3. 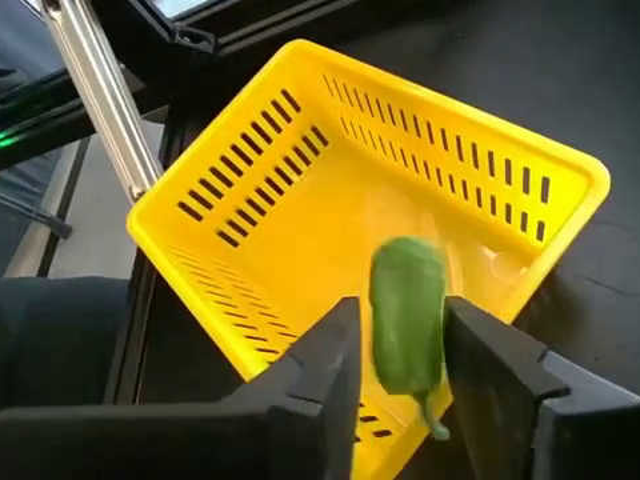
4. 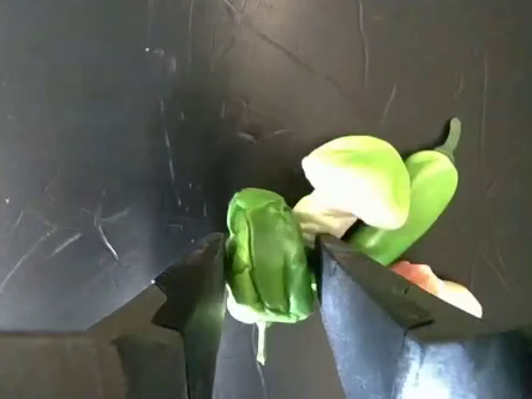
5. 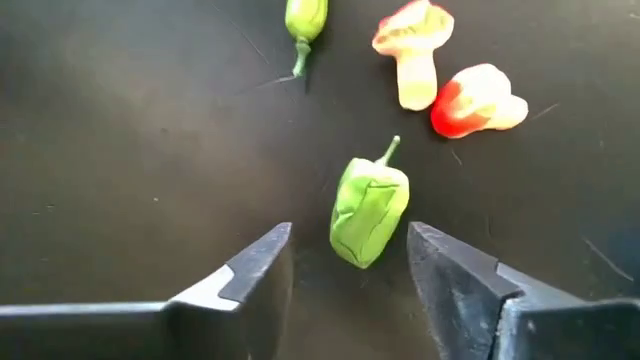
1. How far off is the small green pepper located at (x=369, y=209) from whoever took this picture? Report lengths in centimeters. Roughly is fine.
11cm
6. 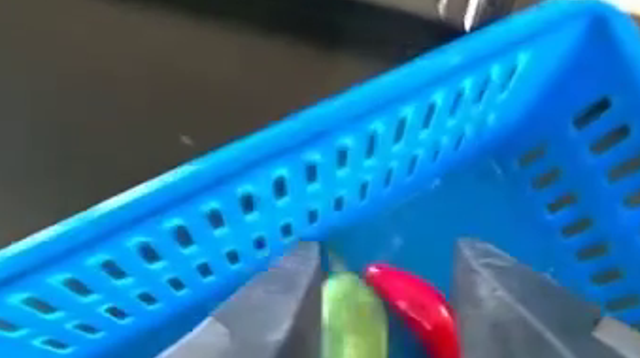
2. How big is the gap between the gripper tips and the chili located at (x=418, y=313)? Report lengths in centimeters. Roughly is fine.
4cm
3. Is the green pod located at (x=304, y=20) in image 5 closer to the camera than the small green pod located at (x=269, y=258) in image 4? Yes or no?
no
